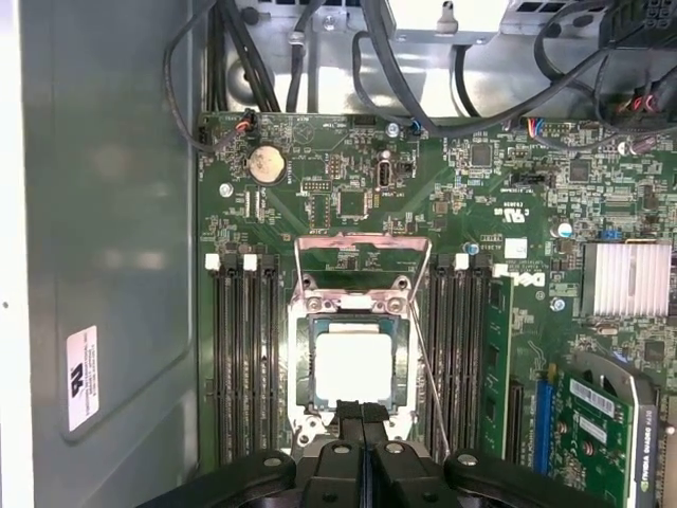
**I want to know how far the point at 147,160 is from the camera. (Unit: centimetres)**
18.2 centimetres.

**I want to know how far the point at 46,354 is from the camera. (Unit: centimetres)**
11.4 centimetres.

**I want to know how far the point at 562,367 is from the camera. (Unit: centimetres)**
24.2 centimetres.

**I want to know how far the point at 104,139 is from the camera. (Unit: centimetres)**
14.6 centimetres.

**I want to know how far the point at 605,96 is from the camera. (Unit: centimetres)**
25.7 centimetres.

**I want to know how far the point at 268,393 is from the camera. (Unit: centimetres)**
24.8 centimetres.

